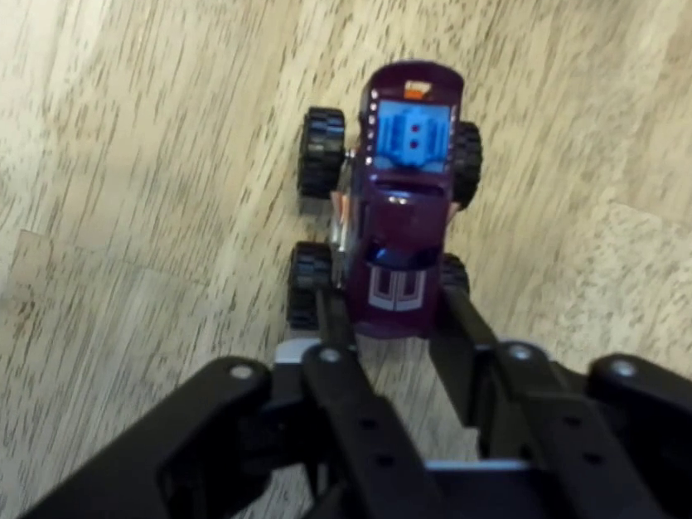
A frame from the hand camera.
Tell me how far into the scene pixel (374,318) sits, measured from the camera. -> 15.8 cm
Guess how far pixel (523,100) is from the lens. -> 21.5 cm
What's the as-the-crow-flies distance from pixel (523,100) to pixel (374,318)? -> 10.4 cm
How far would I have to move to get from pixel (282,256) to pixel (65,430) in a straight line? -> 9.4 cm
